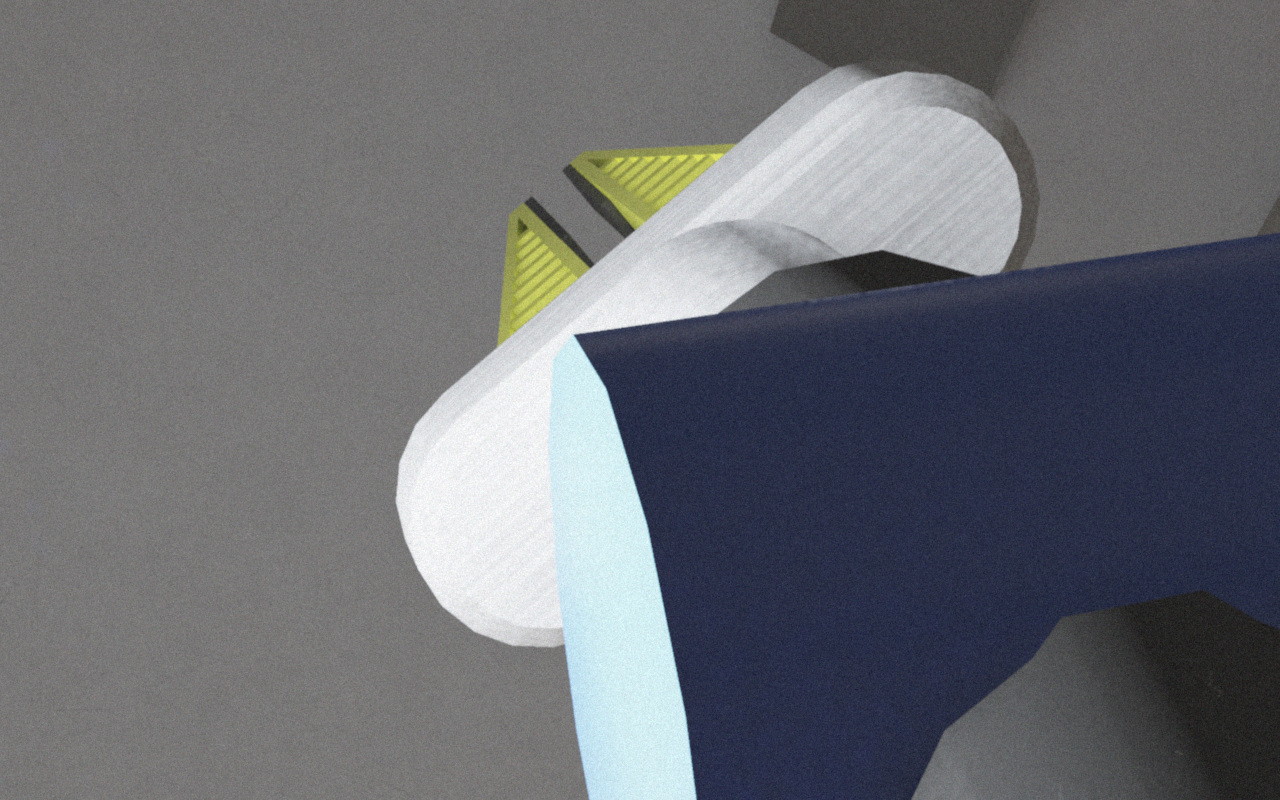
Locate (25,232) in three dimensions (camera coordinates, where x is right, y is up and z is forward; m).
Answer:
(-0.418, 0.114, 1.968)

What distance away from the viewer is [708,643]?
0.28 meters

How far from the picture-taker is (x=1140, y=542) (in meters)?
0.29

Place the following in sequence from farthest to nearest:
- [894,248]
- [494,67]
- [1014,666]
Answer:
[494,67] → [894,248] → [1014,666]

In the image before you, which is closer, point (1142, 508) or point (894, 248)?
point (1142, 508)

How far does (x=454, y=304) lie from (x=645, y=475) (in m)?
1.70

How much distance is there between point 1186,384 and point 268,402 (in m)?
1.67

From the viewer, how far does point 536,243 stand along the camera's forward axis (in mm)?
573

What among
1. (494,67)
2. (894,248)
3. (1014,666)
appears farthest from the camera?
(494,67)

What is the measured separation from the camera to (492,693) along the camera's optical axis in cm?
188.6

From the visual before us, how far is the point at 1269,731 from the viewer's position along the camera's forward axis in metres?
0.27

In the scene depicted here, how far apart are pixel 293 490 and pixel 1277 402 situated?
165.2cm

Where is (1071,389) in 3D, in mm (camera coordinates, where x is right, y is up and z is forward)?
(45, 1, 299)

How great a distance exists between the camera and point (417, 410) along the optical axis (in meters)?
1.95

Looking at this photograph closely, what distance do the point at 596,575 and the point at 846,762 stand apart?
5.3cm

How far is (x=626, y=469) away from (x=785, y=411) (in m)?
0.02

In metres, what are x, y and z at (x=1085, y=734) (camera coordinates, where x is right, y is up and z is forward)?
(0.042, -0.032, 0.275)

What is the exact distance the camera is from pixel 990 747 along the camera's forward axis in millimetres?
279

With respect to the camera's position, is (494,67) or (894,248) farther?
(494,67)

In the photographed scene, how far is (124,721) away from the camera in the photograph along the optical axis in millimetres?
1856

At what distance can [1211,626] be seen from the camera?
284 millimetres

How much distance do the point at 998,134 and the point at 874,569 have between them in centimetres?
19.4
